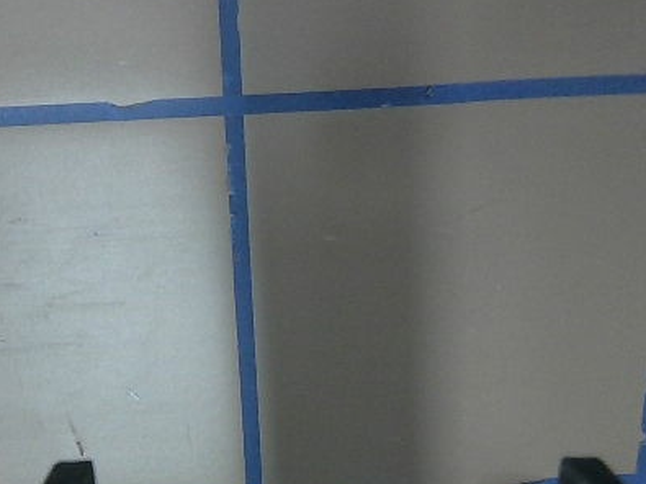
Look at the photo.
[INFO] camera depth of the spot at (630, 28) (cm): 40.5
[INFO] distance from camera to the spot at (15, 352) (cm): 41.7
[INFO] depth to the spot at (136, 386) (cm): 43.0
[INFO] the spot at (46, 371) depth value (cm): 42.2
